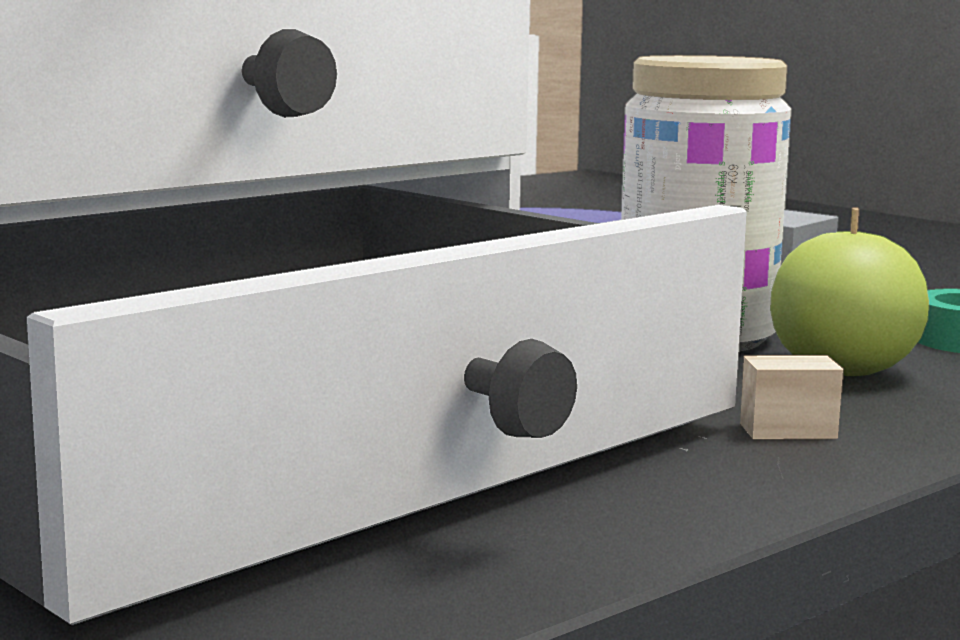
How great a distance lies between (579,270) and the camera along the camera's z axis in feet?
1.39

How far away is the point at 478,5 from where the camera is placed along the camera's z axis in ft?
1.70

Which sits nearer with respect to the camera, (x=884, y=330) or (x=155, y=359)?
(x=155, y=359)

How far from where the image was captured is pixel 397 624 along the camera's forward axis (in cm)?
34.1

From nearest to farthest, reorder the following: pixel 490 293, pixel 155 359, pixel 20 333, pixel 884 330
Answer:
1. pixel 155 359
2. pixel 490 293
3. pixel 20 333
4. pixel 884 330

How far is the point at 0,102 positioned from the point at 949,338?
0.41m

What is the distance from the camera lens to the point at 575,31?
285.1 centimetres

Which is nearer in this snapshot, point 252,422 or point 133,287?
point 252,422

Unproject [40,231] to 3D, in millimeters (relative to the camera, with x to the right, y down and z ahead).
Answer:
(-160, -32, 507)

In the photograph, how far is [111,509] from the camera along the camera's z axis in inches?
12.66

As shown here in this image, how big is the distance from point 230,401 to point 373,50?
0.615ft

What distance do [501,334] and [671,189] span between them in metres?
0.20

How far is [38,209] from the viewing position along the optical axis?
42.2 cm

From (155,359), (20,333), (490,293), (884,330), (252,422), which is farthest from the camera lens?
(884,330)

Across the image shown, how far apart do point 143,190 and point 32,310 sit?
0.10 meters

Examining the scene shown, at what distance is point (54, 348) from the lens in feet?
1.00

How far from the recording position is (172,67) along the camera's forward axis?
432 mm

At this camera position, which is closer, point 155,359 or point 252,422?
point 155,359

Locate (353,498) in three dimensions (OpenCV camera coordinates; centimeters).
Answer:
(-3.4, 4.8, 37.4)

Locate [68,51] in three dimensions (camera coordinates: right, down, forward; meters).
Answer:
(-0.120, -0.078, 0.407)

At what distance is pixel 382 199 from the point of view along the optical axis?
602 mm

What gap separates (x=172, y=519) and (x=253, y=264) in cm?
25.3

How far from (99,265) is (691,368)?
0.737 ft
